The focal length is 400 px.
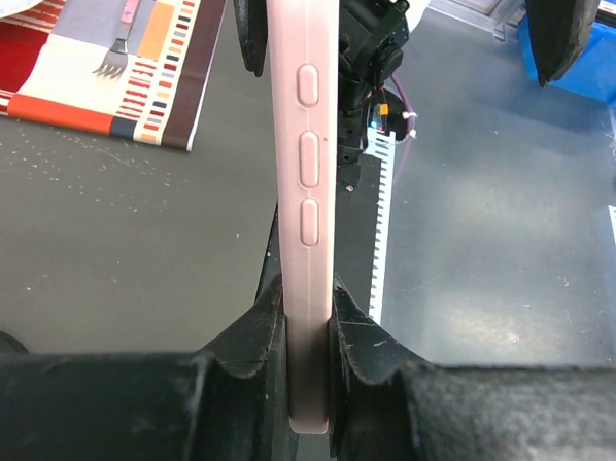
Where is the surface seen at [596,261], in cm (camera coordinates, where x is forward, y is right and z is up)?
(53.4, 38.6, -4.2)

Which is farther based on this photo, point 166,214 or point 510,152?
point 510,152

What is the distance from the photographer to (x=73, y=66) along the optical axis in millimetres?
429

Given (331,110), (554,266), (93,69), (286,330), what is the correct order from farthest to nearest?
(554,266) > (93,69) > (286,330) > (331,110)

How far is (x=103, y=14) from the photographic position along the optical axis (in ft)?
1.538

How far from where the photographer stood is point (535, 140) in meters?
0.596

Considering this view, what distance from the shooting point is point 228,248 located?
40.2 centimetres

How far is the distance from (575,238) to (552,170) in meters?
0.106

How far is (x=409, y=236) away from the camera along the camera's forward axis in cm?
46.5

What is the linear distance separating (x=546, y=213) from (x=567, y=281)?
9.5 cm

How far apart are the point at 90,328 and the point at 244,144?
244mm

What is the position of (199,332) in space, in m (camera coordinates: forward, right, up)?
(0.363, -0.099, -0.093)

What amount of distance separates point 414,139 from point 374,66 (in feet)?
0.494

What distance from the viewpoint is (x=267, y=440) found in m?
0.067

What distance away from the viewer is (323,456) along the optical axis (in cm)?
34.6

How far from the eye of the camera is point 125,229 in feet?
1.250

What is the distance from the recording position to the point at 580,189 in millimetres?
581

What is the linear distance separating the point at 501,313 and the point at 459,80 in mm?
351

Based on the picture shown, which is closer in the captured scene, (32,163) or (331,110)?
(331,110)

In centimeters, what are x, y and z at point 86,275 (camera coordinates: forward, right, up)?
(35.5, -19.8, -4.0)

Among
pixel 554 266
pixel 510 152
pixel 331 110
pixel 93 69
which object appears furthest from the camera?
pixel 510 152

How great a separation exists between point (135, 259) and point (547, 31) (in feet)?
1.170

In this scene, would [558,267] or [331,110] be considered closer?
[331,110]
